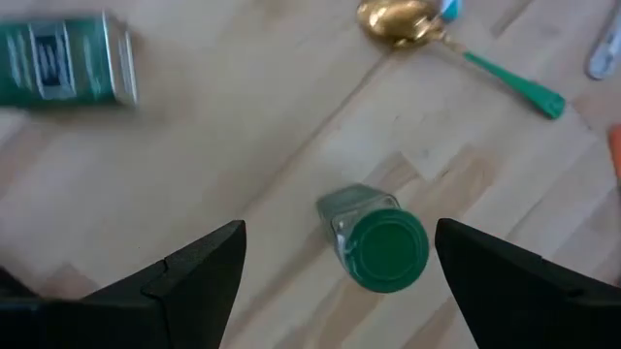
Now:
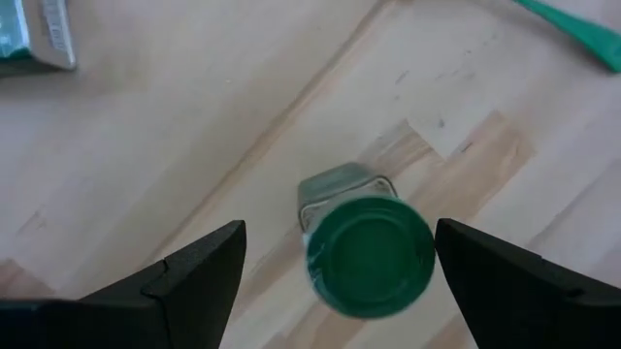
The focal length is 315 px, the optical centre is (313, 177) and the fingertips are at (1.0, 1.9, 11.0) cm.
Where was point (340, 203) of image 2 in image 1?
[367, 213]
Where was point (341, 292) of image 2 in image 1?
[367, 273]
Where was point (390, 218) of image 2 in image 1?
[401, 223]
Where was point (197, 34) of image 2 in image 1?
[238, 78]
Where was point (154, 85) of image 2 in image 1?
[201, 118]
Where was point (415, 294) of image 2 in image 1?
[416, 275]
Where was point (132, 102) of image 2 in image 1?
[182, 131]
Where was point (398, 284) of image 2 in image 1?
[406, 268]
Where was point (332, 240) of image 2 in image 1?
[362, 239]
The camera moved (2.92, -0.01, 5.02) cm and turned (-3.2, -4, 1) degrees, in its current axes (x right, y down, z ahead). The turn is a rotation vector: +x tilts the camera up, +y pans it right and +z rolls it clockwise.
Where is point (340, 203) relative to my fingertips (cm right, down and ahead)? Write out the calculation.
In image 1: (367, 213)
Lens distortion: small
Without the rotation = (367, 213) rotated by (3.2, 4, -1) degrees = (390, 195)
Parallax in x = 390 - 340 = 50 px
Pixels from centre = 390 - 313 = 77 px
Depth = (focal length * move right - pixels from centre * move ahead) / parallax = (315 * 2.92 - 77 * 5.02) / 50 = (919.8 - 386.54) / 50 = 533.26 / 50 = 10.7 cm
Right of the camera = (x - centre x) * depth / focal length = (340 - 313) * 10.7 / 315 = 0.9 cm
Down from the camera = (y - centre y) * depth / focal length = (203 - 177) * 10.7 / 315 = 0.9 cm
From the fingertips = (right, down, depth) - fingertips = (0.9, 0.9, 10.7) - (1.0, 1.9, 11.0) = (-0.1, -1.0, -0.3) cm
Is that point where the fingertips would close? maybe
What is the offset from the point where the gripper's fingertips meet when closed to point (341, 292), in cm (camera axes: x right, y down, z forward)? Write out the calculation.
In image 1: (367, 273)
Lens distortion: small
Without the rotation = (367, 273) rotated by (3.2, 4, -1) degrees = (390, 254)
Parallax in x = 390 - 341 = 49 px
Pixels from centre = 390 - 313 = 77 px
Depth = (focal length * move right - pixels from centre * move ahead) / parallax = (315 * 2.92 - 77 * 5.02) / 49 = (919.8 - 386.54) / 49 = 533.26 / 49 = 10.9 cm
Right of the camera = (x - centre x) * depth / focal length = (341 - 313) * 10.9 / 315 = 1.0 cm
Down from the camera = (y - centre y) * depth / focal length = (292 - 177) * 10.9 / 315 = 4.0 cm
From the fingertips = (right, down, depth) - fingertips = (1.0, 4.0, 10.9) - (1.0, 1.9, 11.0) = (0.0, 2.1, -0.1) cm
Is that point where the fingertips would close? no
